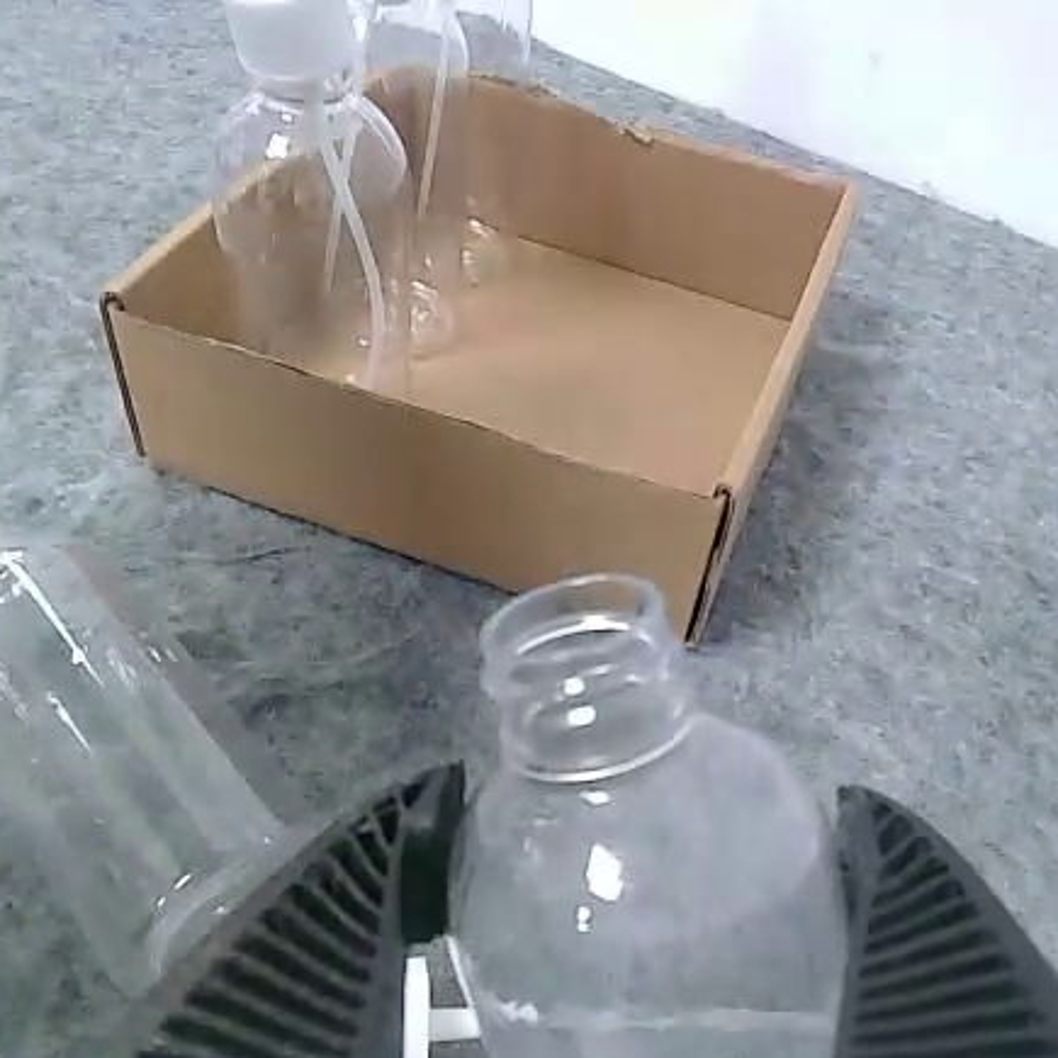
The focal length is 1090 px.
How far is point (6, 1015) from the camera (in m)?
0.191
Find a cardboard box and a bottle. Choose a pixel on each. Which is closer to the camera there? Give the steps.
Cardboard box: pixel (592, 431), depth: about 31.0 cm
Bottle: pixel (648, 910), depth: about 11.4 cm
Compare the depths: 11.4 < 31.0
Closer to the camera: bottle
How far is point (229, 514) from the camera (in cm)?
27.3
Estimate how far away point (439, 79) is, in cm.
31.2
